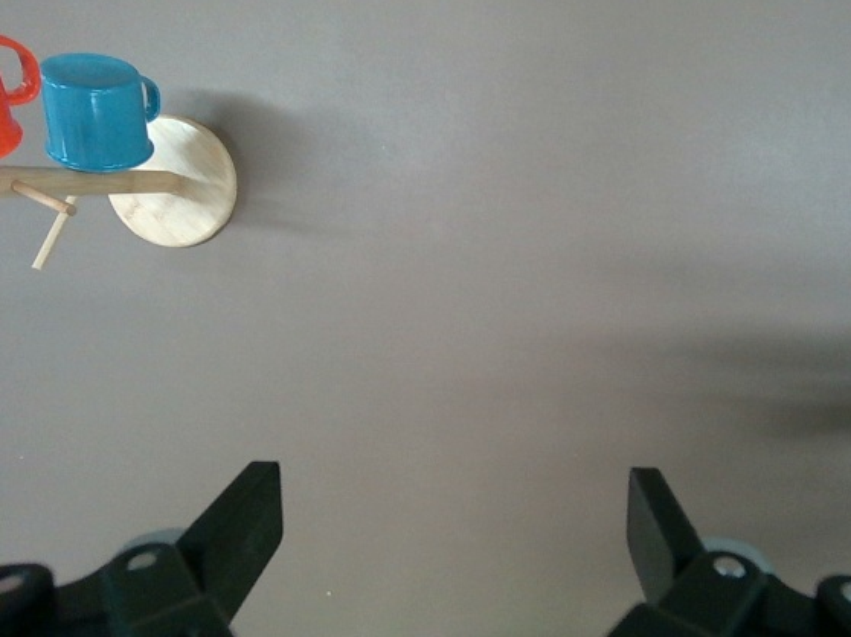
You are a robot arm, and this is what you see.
the blue cup sideways correction: 280 mm left
the blue cup depth along approach from the gripper tips: 279 mm
vertical gripper jog to the blue cup in wrist frame: 163 mm up
